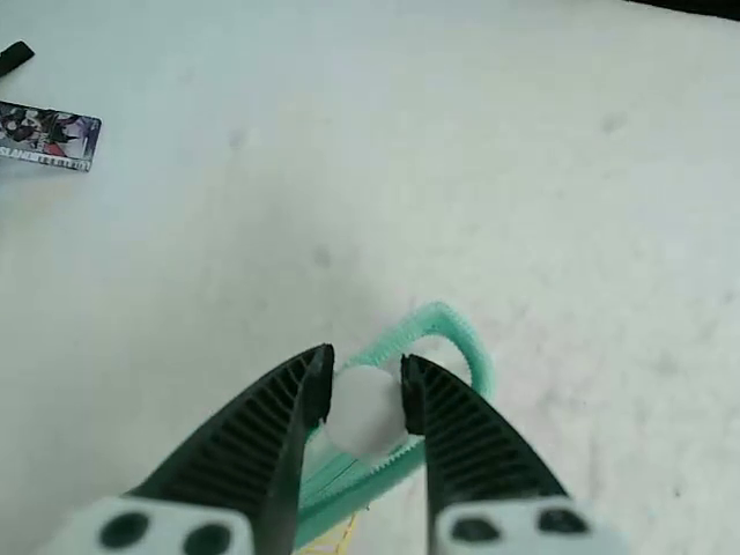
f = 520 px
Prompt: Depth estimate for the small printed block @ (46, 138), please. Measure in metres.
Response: about 0.413 metres

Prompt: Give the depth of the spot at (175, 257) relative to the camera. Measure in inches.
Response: about 15.0 inches

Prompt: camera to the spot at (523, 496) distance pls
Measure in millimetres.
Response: about 83 millimetres

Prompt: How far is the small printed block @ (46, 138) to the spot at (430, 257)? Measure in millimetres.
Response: about 319 millimetres

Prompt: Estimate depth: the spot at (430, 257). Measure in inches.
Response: about 13.9 inches

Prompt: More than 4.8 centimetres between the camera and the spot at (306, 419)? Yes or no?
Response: yes

